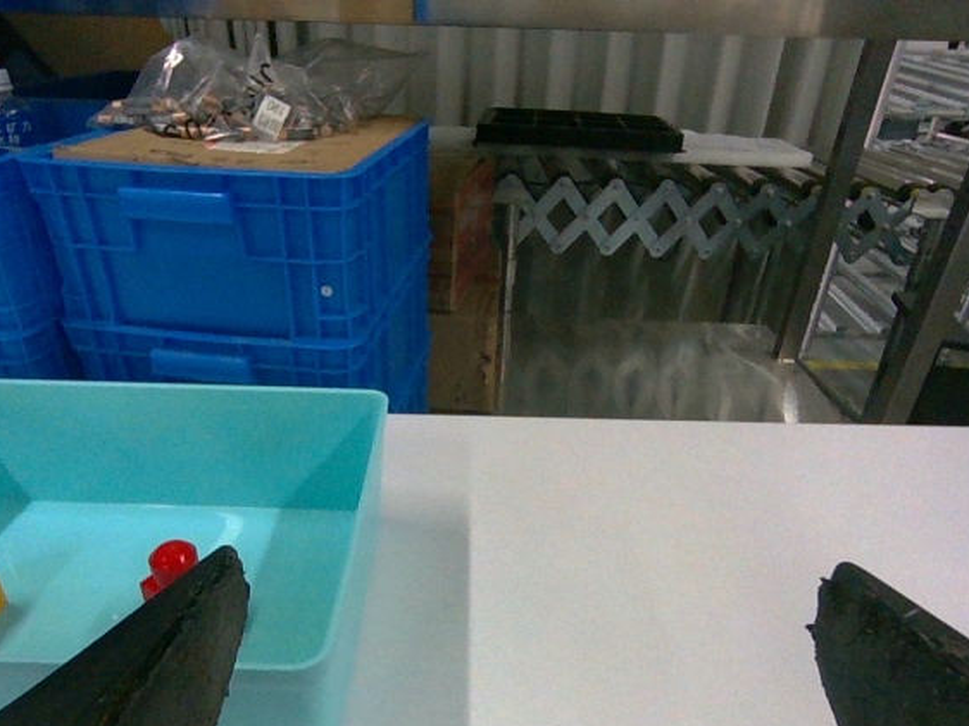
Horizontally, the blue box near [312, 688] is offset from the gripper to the left.
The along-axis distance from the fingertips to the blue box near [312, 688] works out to 12.0 cm.
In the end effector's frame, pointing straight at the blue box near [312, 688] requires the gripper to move down.
